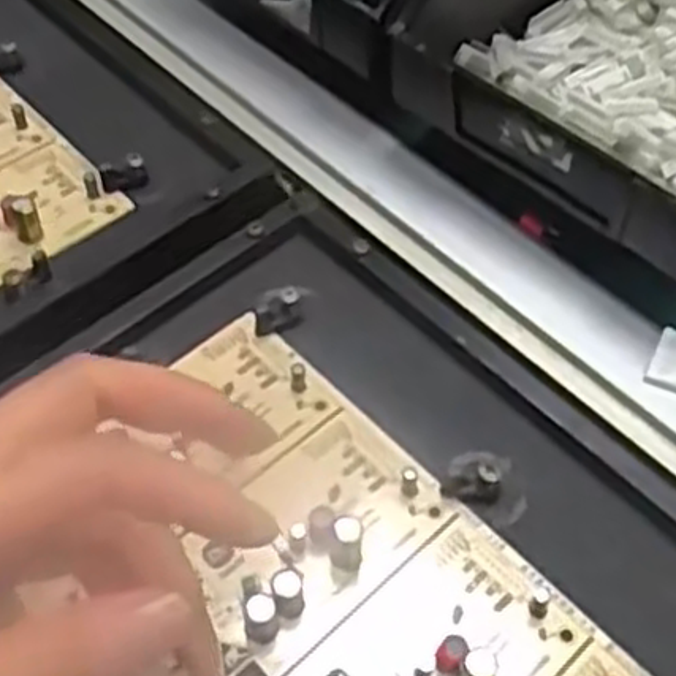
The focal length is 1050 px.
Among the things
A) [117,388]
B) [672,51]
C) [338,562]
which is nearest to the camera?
[117,388]

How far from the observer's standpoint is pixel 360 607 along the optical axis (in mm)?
339

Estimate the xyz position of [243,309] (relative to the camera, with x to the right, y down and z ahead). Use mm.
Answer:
(-37, -12, 408)

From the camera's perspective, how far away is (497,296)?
15.97 inches

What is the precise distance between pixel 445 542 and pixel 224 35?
260 millimetres

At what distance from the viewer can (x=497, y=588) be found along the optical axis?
34.5cm

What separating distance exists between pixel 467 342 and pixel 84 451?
0.608 ft

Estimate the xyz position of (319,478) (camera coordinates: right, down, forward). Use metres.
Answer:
(-0.006, 0.048, 0.365)

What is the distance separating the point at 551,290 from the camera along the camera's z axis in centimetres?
40.8

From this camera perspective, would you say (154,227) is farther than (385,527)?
Yes

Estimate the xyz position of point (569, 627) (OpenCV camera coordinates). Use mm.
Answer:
(72, 90, 337)

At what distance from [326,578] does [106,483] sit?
122 millimetres

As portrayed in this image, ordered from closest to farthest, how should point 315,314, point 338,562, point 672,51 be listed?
point 338,562
point 315,314
point 672,51

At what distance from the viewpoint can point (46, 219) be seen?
43.2 cm

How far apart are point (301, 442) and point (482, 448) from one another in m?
0.063

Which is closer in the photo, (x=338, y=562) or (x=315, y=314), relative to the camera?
(x=338, y=562)

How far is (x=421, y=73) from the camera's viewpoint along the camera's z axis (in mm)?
407

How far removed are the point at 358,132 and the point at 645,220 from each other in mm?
141

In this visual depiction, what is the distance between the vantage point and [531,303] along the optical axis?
404 mm

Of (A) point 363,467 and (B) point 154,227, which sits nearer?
(A) point 363,467

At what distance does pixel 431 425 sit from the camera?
0.379 meters

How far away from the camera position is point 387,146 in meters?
0.451

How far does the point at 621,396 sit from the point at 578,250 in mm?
66
